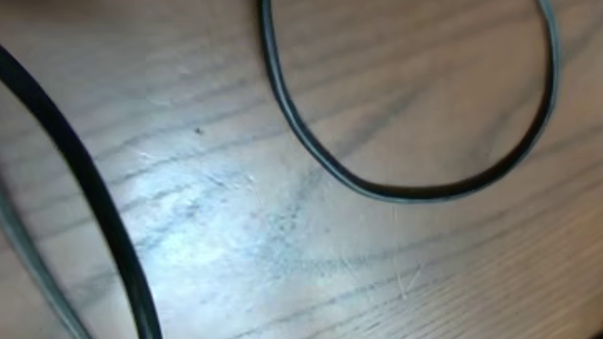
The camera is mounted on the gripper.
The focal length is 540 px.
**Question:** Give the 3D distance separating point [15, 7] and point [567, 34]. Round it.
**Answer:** 21 cm

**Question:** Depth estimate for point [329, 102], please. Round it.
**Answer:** 21 cm

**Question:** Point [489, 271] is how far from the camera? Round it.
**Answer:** 26 cm

